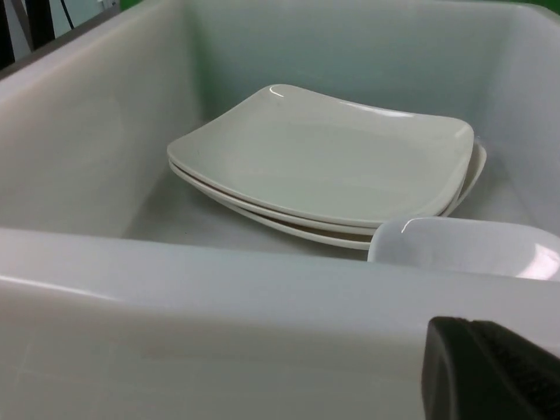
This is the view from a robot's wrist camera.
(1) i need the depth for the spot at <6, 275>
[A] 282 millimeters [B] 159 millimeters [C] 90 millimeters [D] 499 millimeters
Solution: [B] 159 millimeters
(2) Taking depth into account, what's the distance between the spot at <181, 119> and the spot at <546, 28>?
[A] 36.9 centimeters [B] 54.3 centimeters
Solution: [A] 36.9 centimeters
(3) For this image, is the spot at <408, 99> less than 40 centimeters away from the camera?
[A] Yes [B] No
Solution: [B] No
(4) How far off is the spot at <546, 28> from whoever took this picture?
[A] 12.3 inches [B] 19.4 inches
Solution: [B] 19.4 inches
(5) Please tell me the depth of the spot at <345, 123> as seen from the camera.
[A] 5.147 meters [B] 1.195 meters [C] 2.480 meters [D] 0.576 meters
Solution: [D] 0.576 meters
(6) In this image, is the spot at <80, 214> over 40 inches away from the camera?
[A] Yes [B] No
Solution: [B] No
